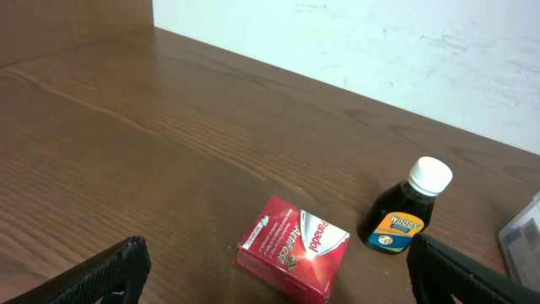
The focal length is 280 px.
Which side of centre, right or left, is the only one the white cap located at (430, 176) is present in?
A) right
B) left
A
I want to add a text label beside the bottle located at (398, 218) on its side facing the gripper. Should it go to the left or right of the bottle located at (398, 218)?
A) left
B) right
A
